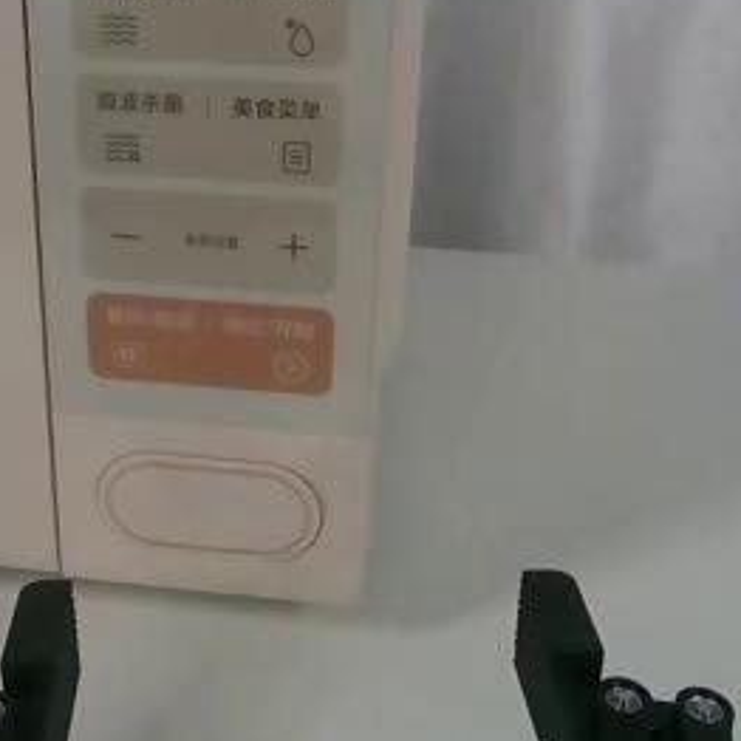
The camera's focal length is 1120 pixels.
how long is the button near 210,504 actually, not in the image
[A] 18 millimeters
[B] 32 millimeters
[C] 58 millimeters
C
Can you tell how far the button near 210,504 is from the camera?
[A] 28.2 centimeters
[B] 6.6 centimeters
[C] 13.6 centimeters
A
